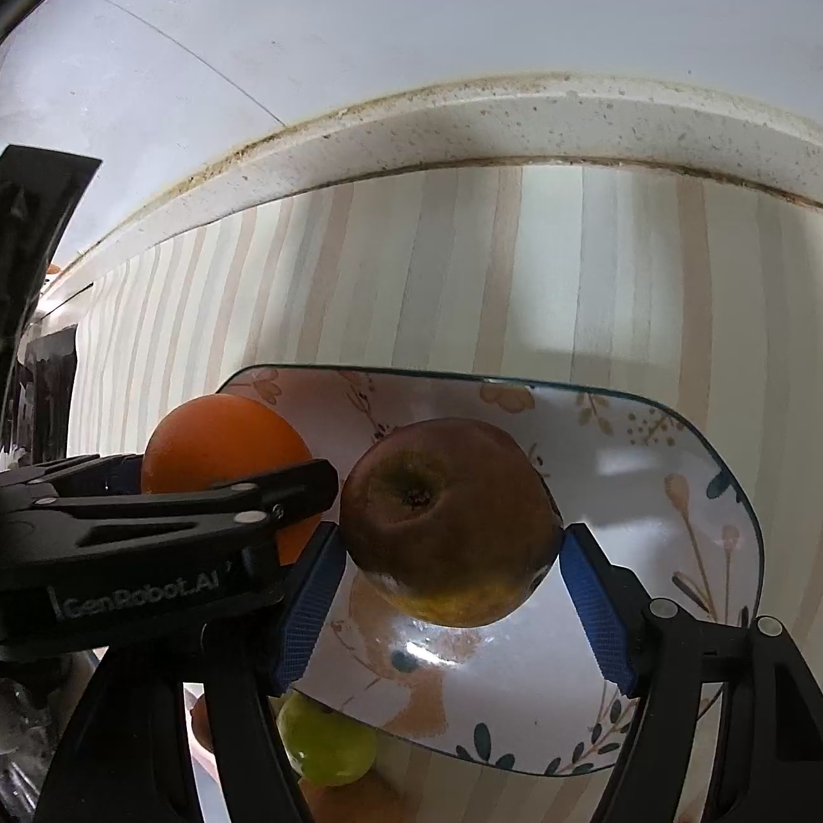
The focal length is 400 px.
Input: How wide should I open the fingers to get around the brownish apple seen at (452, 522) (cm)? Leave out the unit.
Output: 5.3
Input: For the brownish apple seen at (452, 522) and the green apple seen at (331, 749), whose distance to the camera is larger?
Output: green apple
